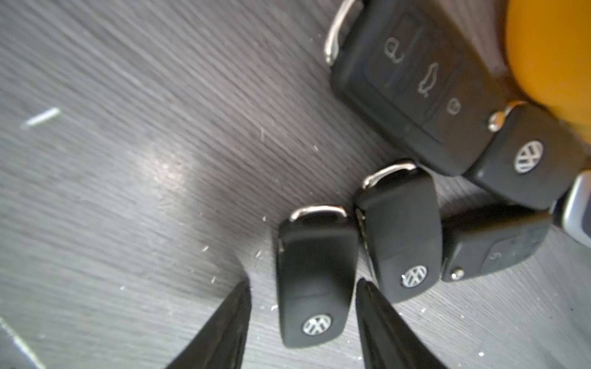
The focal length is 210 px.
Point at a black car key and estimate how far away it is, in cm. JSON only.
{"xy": [397, 210], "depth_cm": 7.7}
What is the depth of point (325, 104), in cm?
7.1
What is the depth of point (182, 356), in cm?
5.8
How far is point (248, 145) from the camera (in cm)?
7.0
